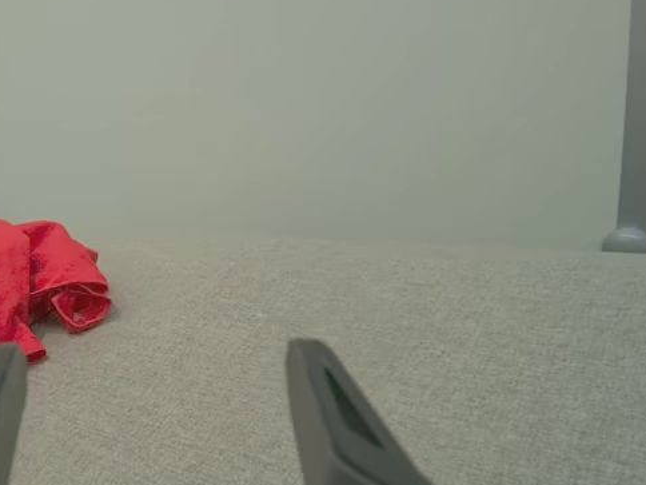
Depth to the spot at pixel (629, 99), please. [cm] around 66.8 cm
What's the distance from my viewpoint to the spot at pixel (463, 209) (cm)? around 77.0 cm
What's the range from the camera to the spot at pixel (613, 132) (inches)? around 27.0 in
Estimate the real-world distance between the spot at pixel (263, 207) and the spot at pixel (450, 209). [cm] around 22.3 cm
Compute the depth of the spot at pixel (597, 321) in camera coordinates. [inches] around 13.9 in
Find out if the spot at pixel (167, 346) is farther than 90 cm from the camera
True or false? false
